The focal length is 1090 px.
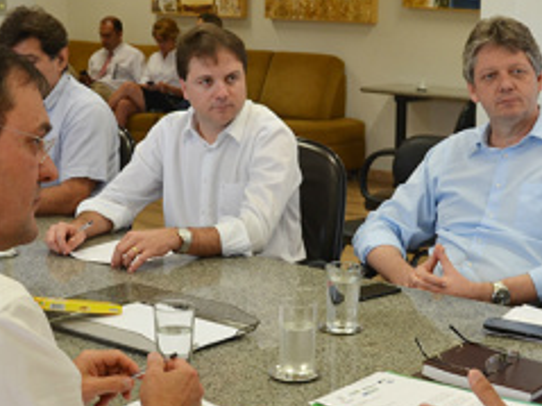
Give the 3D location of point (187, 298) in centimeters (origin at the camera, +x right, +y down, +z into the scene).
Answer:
(-17, 19, 222)

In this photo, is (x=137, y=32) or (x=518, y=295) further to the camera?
(x=137, y=32)

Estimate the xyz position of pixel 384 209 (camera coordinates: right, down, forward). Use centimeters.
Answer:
(32, 2, 304)

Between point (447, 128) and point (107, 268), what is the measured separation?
606 cm

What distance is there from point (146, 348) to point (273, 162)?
1.09m

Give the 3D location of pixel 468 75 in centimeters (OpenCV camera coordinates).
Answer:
(53, -34, 289)

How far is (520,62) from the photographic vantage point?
2.78 metres

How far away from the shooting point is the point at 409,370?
6.02 feet

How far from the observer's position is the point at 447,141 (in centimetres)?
302

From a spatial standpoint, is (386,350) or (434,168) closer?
(386,350)

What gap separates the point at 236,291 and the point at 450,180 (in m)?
0.91

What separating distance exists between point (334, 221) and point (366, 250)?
0.79 ft

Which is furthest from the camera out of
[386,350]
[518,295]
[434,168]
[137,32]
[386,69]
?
[137,32]

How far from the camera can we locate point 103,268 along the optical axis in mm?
2514

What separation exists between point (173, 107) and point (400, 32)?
195 centimetres

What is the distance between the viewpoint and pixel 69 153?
3457mm

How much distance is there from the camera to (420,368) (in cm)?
185

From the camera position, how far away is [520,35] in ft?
9.16

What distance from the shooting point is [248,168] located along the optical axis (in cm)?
298

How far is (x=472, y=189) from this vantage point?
294cm

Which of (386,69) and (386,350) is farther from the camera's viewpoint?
(386,69)

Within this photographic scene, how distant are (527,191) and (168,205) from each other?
1.01 metres

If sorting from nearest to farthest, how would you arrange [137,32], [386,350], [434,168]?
1. [386,350]
2. [434,168]
3. [137,32]
